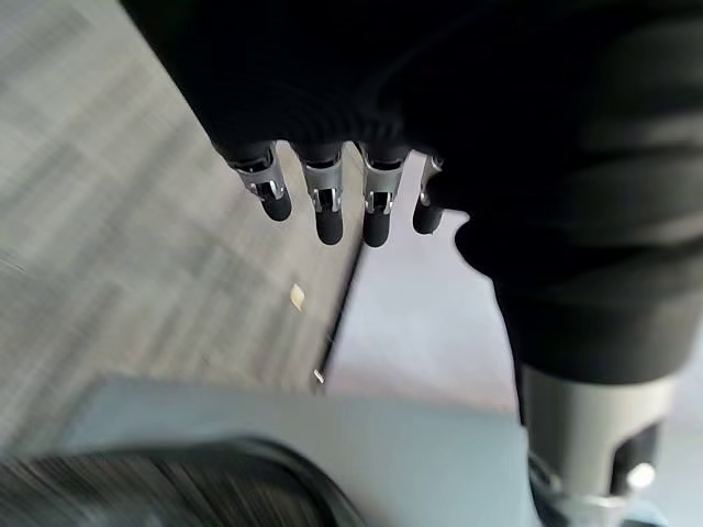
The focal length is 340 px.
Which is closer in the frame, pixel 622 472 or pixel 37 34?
pixel 622 472

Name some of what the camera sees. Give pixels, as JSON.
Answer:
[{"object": "small light scrap", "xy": [297, 293]}]

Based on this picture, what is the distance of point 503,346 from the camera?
76.3cm

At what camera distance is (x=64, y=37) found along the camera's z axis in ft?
1.767

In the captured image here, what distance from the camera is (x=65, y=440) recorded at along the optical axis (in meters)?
0.431

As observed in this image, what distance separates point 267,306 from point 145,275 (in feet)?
1.002

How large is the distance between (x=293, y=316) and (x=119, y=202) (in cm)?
49.5

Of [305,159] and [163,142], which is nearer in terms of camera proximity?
[305,159]

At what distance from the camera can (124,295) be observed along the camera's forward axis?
59.5cm

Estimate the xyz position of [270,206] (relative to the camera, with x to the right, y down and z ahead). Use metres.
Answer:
(-0.041, -0.037, 0.161)

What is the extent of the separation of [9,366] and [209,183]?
1.544ft

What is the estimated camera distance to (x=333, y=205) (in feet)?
0.529

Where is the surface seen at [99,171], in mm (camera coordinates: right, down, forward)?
(-434, -192, 575)

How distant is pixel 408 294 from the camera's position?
0.944m

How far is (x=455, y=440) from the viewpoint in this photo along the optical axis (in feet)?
0.758

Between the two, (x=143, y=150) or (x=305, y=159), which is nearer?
(x=305, y=159)

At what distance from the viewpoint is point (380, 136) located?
0.066m

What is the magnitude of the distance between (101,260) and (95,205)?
0.091 m
